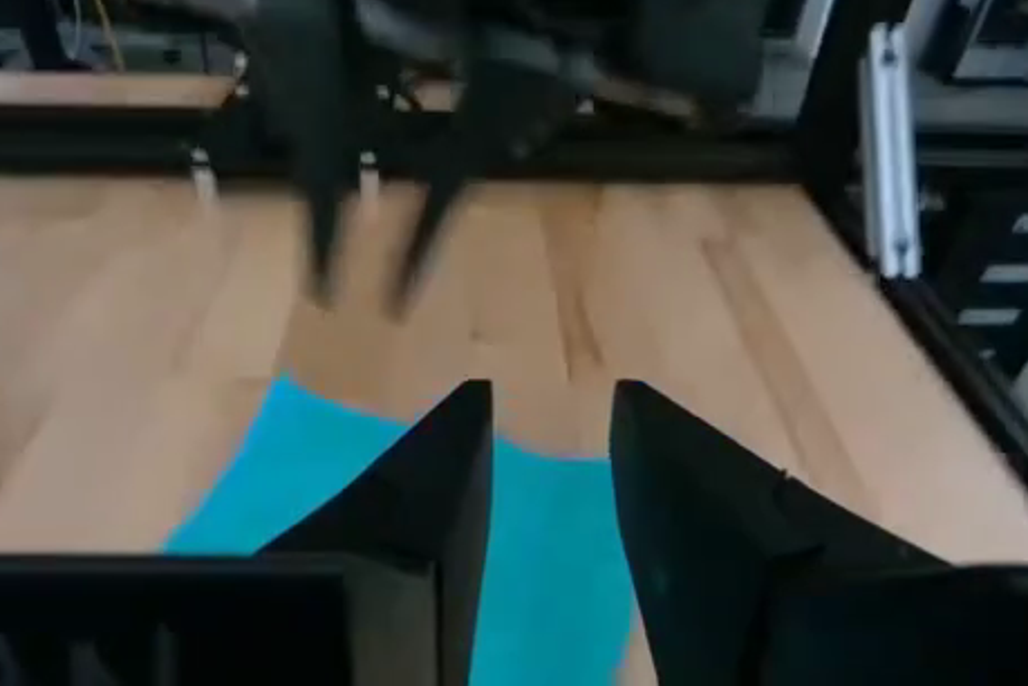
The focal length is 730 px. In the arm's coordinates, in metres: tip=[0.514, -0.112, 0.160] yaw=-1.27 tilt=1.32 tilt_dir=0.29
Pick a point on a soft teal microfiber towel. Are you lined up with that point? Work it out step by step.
Soft teal microfiber towel: at (554, 622)
Spot straight below the gripper: below the image
Error right in the image ≈ 0.017 m
Error up in the image ≈ 0.063 m
Image right, in the arm's axes = (cos(yaw), sin(yaw)) = (cos(-1.27), sin(-1.27)) = (0.296, -0.955)
Image up, in the arm's axes = (-sin(yaw), cos(yaw)) = (0.955, 0.296)
Move = error right × image right + error up × image up = 0.017 × (0.296, -0.955) + 0.063 × (0.955, 0.296) = (0.065, 0.002) m
New position = tip + move = (0.514, -0.112) + (0.065, 0.002) = (0.579, -0.110) m
Length of the move = √(0.065² + 0.002²) = 0.065 m
Lined up (within 0.02 m)? 0.065 ≥ 0.02, so no
